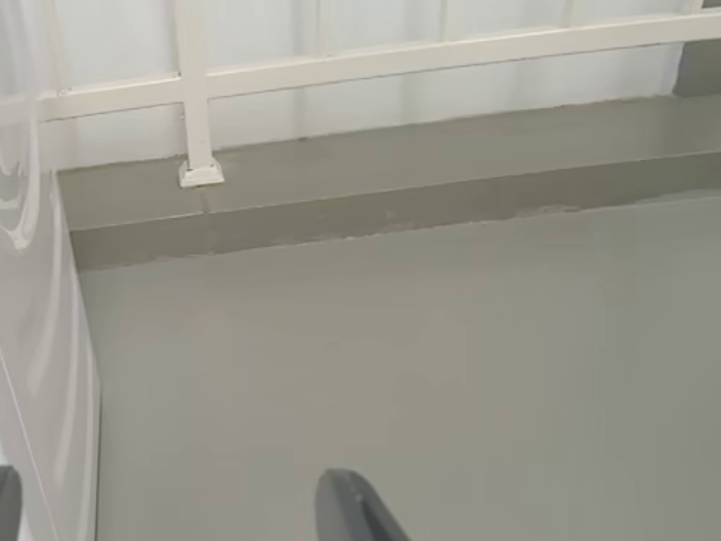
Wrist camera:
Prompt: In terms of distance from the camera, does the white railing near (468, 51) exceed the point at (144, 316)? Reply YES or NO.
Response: YES

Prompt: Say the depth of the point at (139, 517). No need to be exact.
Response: 66cm

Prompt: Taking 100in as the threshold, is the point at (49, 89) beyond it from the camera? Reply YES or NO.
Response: NO

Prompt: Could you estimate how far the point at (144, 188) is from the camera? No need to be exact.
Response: 111cm

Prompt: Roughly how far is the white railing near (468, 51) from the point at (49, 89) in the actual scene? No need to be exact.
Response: 59cm

